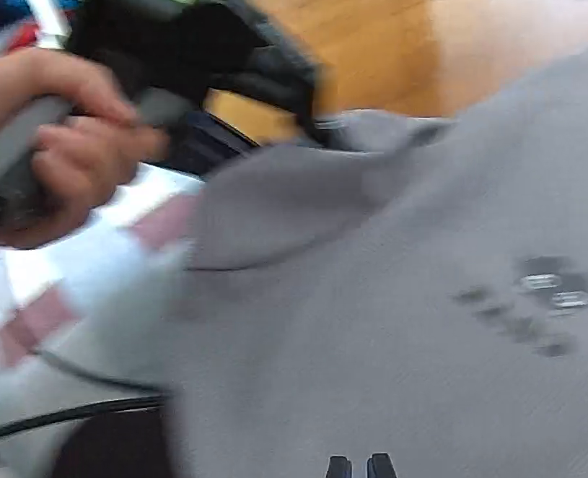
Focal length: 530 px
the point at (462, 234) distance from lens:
0.29 m.
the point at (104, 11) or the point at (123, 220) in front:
The point at (104, 11).
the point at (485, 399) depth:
0.21 m.
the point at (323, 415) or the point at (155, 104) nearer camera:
The point at (323, 415).
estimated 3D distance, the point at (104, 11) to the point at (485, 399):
0.26 m.
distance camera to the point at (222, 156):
0.34 m.
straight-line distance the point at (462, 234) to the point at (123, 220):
0.25 m.
